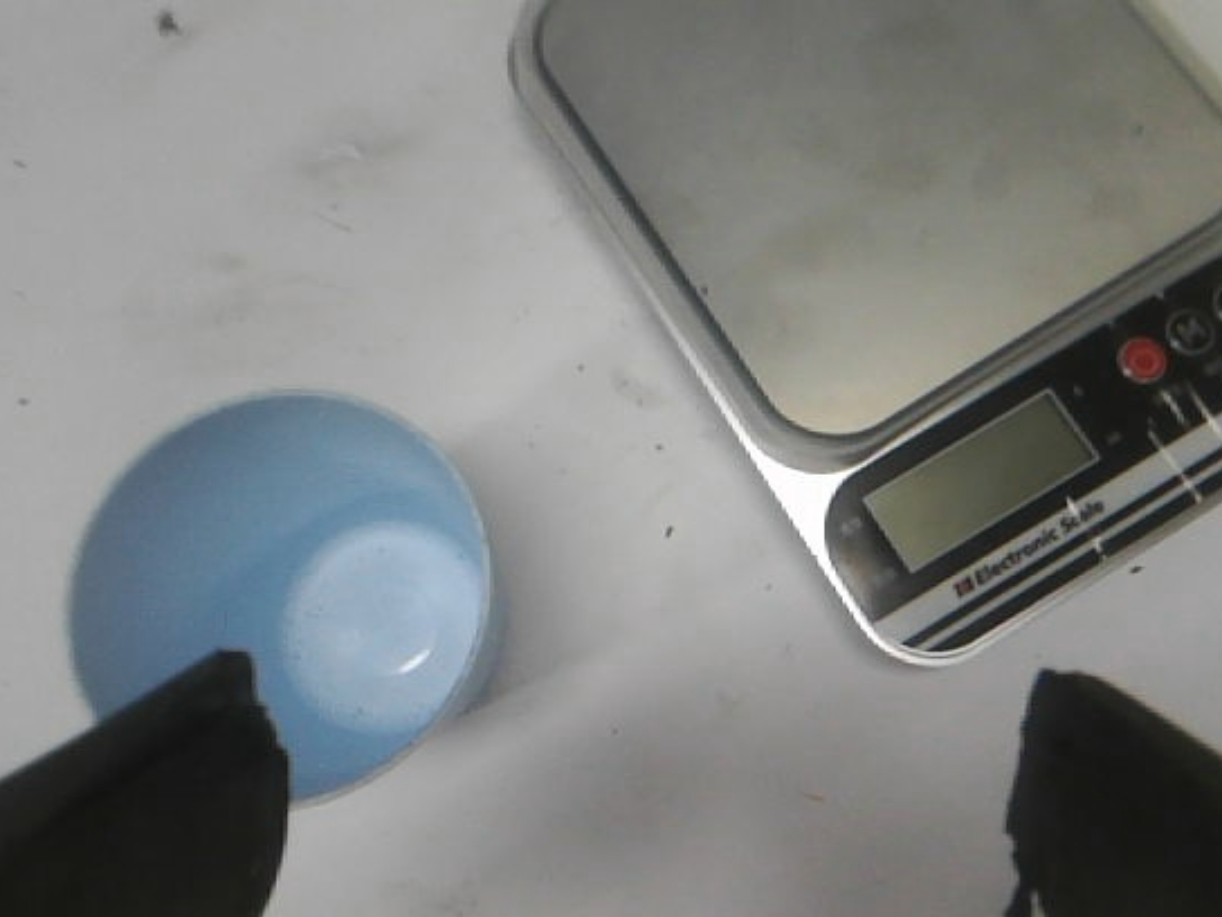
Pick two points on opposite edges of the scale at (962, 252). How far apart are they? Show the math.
True span ≈ 14.3 cm
Edge pixels: (695, 366), (1188, 52)
Span in pixels = √((1188 − 695)² + (366 − 52)²) = 585 px
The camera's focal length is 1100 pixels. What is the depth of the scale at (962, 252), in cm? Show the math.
Distance = focal length × true span ÷ span in pixels = 1100 × 14.3 ÷ 585 = 26.9 cm
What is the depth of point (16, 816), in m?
0.070
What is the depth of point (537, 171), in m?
0.305
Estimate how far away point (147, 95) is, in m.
0.312
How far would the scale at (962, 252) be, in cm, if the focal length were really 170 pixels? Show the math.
Distance = focal length × true span ÷ span in pixels = 170 × 14.3 ÷ 585 = 4.2 cm
